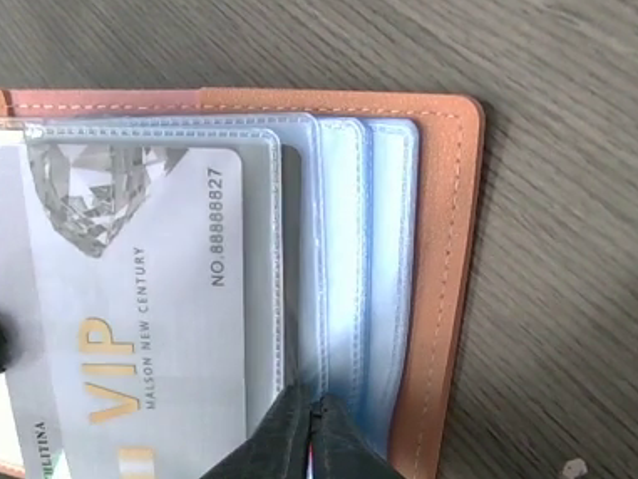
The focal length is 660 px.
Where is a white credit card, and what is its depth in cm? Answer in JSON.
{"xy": [109, 238], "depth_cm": 13.4}
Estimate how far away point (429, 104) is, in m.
0.125
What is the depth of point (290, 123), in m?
0.130
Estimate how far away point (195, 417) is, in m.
0.145
